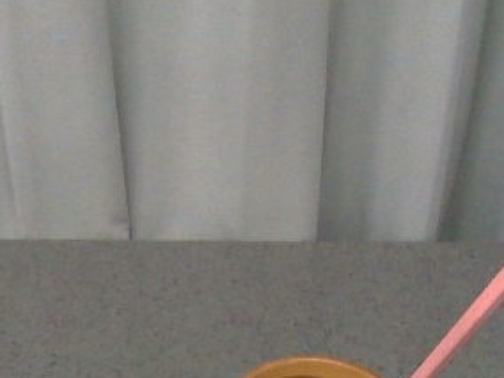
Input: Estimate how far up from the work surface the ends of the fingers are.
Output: Approx. 28.0 cm
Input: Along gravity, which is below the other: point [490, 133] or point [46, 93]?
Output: Point [490, 133]
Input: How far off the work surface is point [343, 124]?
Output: Approx. 9.4 cm
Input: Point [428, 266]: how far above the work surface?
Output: Approx. 0.0 cm
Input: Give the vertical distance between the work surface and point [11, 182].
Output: Approx. 5.4 cm
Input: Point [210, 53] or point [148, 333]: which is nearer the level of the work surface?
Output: Point [148, 333]
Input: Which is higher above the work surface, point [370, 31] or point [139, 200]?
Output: Point [370, 31]
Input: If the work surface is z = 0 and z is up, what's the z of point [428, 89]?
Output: Approx. 13.6 cm
